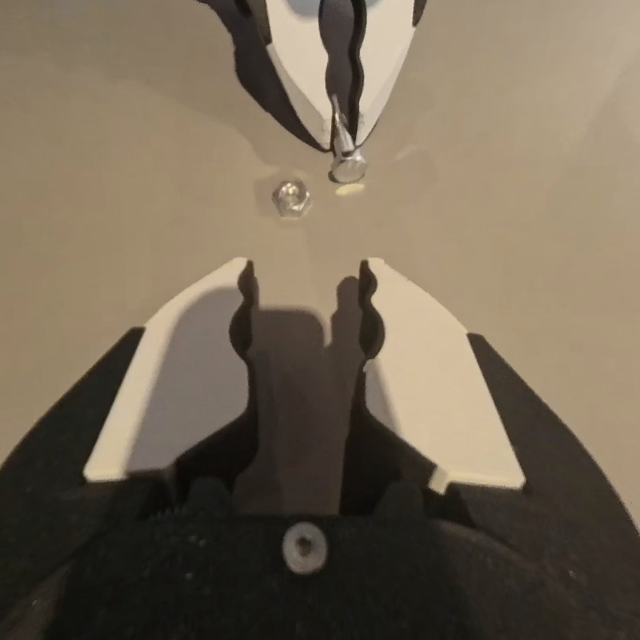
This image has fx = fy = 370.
camera range to the nut near (290, 199): 19 cm
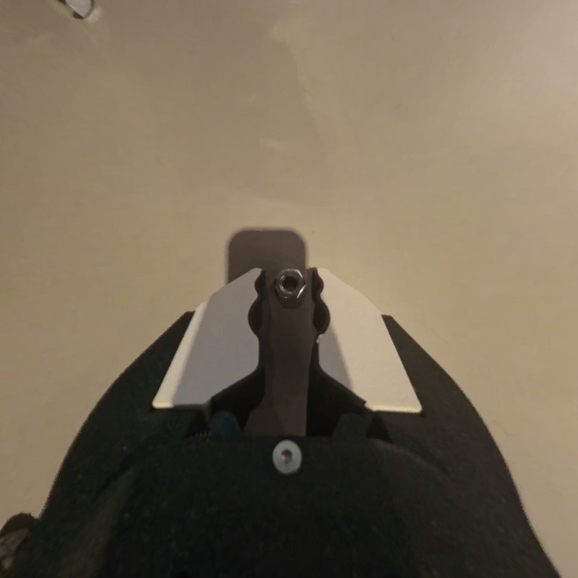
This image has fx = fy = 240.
camera range to the beige table near (406, 141): 15 cm
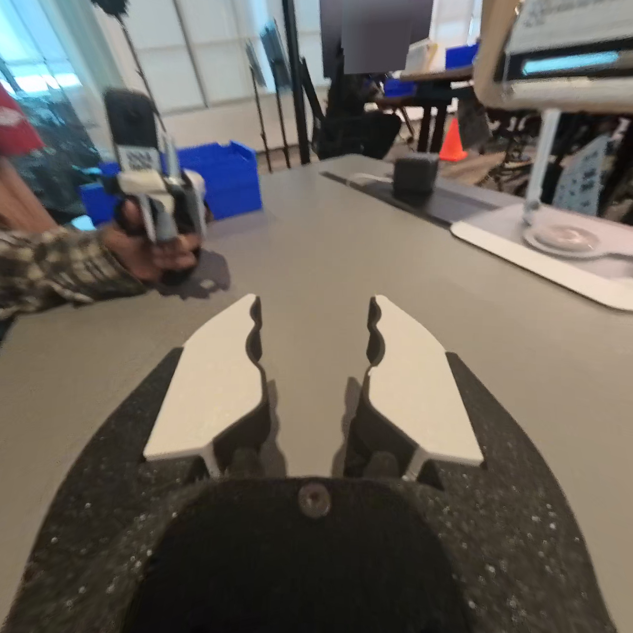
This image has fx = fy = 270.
camera range to the table near (325, 239): 41 cm
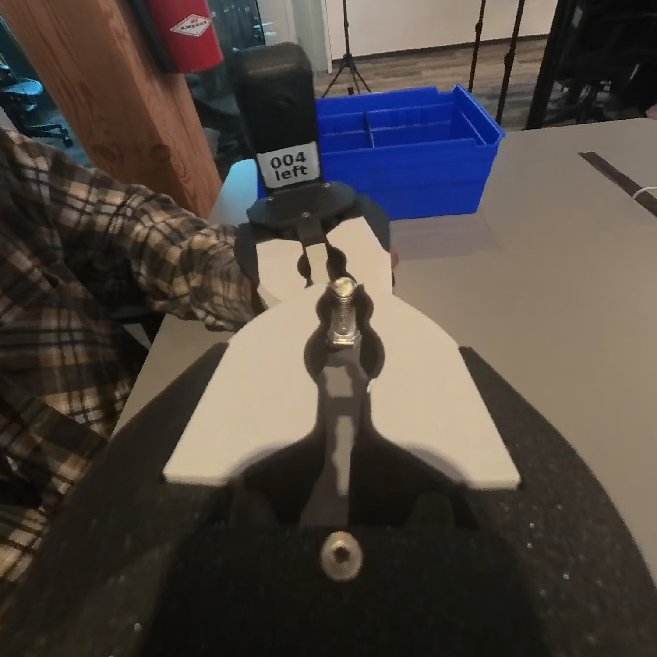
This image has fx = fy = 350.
camera range to the blue bin near (401, 165): 40 cm
